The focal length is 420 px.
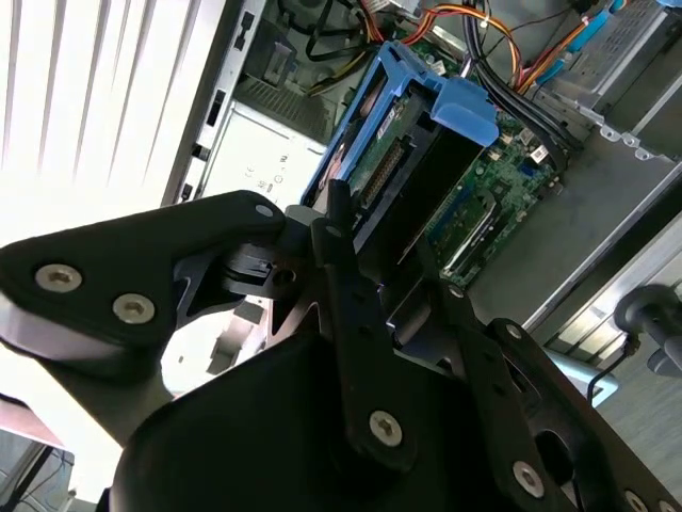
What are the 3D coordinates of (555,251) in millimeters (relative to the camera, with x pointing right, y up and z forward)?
(214, 3, 417)

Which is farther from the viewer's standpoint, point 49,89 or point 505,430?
point 49,89

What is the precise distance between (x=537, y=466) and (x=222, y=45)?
0.29 meters

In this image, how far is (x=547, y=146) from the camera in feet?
1.25

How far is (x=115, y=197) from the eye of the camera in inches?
20.45

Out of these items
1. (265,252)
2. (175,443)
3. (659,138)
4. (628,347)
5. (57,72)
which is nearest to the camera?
(175,443)

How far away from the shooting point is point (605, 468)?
0.275 feet

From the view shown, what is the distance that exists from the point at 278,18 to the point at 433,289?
0.38 m

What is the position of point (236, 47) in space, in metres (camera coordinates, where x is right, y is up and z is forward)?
(-0.068, 0.134, 0.273)

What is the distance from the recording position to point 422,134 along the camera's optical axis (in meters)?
0.12

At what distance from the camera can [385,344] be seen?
83 millimetres

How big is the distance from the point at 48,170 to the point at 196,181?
0.991 ft

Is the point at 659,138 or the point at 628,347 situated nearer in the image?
the point at 659,138

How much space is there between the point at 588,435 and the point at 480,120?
0.08m

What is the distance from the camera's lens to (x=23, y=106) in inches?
18.25

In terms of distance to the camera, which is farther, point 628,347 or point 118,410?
point 628,347

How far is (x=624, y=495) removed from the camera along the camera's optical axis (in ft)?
0.26

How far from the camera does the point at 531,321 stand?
0.39 metres

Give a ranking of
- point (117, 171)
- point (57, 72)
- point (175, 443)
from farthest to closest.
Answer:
1. point (117, 171)
2. point (57, 72)
3. point (175, 443)

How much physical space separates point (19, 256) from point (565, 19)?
0.48 meters

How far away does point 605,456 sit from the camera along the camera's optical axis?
86 millimetres

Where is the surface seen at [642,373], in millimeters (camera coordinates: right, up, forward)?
(1316, -523, 1818)
